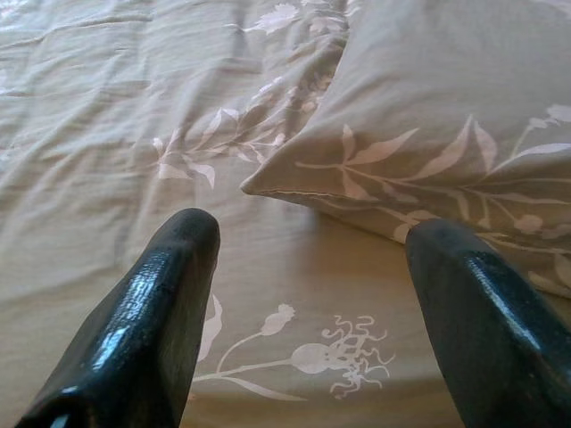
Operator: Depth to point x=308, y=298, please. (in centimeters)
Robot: about 30.0 cm
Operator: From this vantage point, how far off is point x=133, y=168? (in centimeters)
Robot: about 37.0 cm
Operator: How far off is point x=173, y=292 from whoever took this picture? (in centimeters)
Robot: about 6.5 cm
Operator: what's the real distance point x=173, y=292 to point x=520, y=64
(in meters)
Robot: about 0.294 m
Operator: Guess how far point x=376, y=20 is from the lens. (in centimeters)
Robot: about 31.2 cm
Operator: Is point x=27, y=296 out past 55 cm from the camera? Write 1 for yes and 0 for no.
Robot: 0
